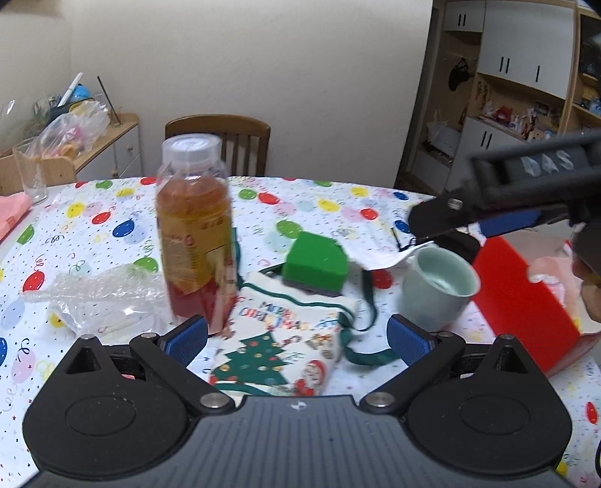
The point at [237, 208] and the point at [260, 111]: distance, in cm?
78.1 centimetres
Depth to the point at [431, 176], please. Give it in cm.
263.2 centimetres
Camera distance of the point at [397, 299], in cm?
33.8 centimetres
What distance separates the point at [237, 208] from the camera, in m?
0.467 metres
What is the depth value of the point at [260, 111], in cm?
106.3 centimetres
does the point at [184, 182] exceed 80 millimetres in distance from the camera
yes
